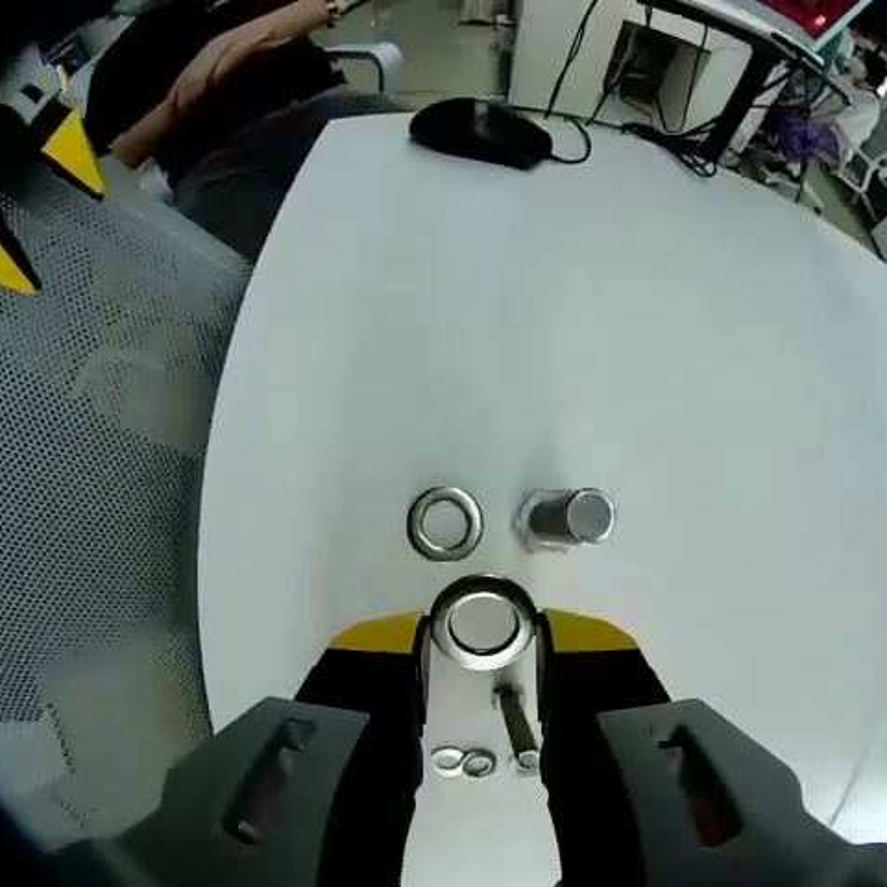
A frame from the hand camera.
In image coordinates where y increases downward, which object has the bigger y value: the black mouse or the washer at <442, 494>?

the washer

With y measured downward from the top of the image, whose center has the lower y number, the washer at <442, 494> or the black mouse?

the black mouse

